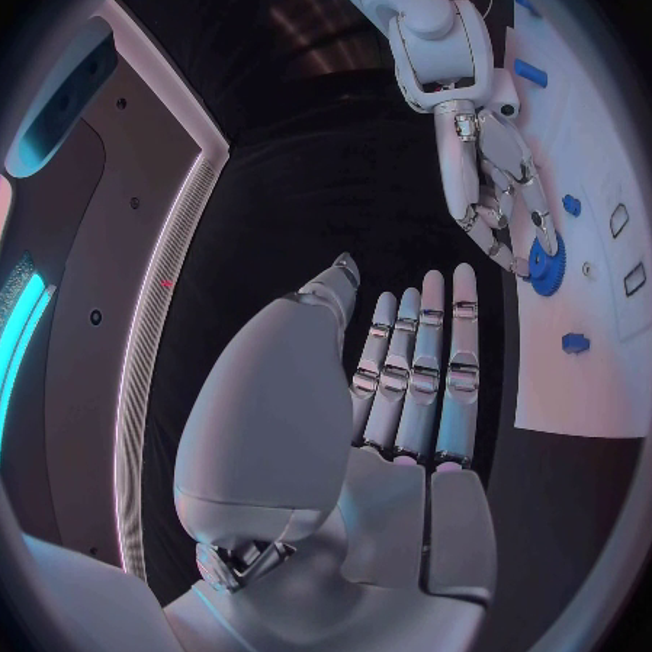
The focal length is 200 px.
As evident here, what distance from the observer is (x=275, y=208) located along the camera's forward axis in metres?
0.936

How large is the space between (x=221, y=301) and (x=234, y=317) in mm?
137

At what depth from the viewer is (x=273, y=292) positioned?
2.631ft

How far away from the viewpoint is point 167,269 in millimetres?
1091

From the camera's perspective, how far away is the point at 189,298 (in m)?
1.023

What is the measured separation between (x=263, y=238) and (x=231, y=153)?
108.7 cm

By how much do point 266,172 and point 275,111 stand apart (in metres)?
0.494

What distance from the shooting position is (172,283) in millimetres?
1101

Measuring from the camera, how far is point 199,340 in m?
0.901

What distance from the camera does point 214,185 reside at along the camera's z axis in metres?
1.300

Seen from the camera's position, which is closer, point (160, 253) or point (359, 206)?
point (359, 206)

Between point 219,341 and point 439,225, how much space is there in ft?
3.316

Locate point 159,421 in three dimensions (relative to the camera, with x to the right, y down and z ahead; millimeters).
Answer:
(-1022, 470, 895)

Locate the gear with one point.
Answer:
(546,272)

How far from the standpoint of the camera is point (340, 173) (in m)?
0.850

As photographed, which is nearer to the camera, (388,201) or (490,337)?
(490,337)

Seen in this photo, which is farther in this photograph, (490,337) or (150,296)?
(150,296)

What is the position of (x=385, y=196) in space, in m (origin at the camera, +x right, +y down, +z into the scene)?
(0.249, -0.430, 0.740)
